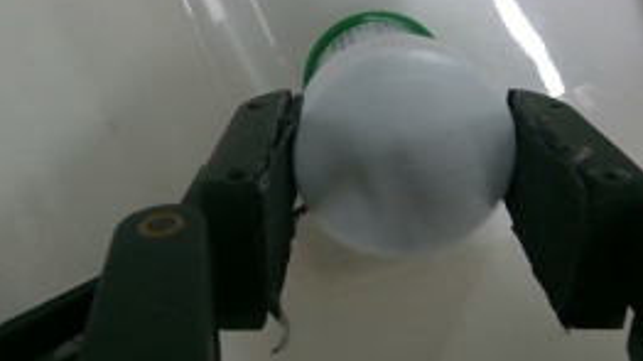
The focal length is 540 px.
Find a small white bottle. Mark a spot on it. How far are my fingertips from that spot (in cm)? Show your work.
Where the fingertips would meet: pixel (399, 136), depth ≈ 11.2 cm
Small white bottle: pixel (403, 155), depth ≈ 8.9 cm
Forward = object depth - fingertip depth = 8.9 - 11.2 = -2.3 cm
Right of the fingertips ≈ -0.1 cm
Down from the fingertips ≈ 0.2 cm
Straight-line distance = √(forward² + right² + down²) = √((-2.3)² + (-0.1)² + 0.2²) = 2.3 cm
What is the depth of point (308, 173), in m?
0.091
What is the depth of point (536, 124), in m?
0.089
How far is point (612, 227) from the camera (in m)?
0.072
